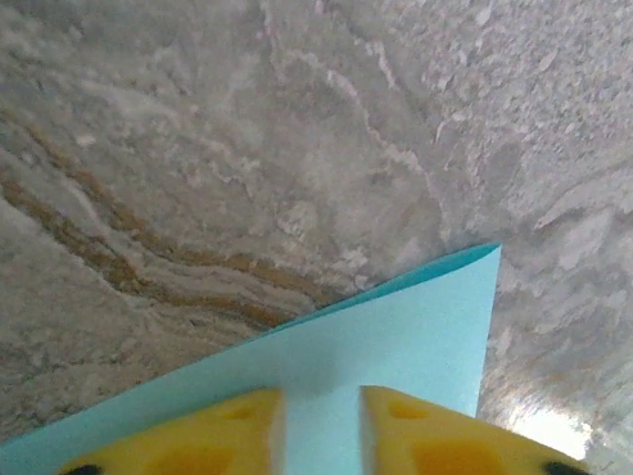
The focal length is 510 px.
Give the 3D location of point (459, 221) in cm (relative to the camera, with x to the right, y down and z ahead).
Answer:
(3.0, -0.3, 10.5)

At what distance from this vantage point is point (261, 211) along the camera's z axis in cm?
7.7

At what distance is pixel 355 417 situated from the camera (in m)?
0.11

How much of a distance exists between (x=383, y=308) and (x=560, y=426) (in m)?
0.12

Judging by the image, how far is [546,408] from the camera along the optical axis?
0.17m

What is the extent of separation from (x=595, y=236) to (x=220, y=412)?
0.381 feet

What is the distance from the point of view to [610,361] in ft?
0.61

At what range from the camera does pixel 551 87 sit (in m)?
0.11

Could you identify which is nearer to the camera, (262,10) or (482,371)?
(262,10)

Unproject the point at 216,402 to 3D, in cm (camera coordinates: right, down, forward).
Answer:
(-1.7, 2.8, 8.5)

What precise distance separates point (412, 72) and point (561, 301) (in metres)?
0.09

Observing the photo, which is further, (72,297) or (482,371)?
(482,371)

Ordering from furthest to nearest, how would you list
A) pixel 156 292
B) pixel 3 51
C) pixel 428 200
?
pixel 428 200 → pixel 156 292 → pixel 3 51

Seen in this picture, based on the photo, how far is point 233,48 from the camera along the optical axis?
65 millimetres

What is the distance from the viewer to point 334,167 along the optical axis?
3.20 inches

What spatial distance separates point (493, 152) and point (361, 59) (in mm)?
40

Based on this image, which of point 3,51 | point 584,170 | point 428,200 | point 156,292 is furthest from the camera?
point 584,170

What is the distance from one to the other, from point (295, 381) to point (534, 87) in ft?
0.25

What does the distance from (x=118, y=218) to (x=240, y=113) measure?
0.02 m

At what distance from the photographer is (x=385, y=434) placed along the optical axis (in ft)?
0.24

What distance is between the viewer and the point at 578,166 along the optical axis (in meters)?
0.12

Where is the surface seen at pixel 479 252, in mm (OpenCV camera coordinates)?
(36, 3, 112)

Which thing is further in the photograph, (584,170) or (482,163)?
(584,170)
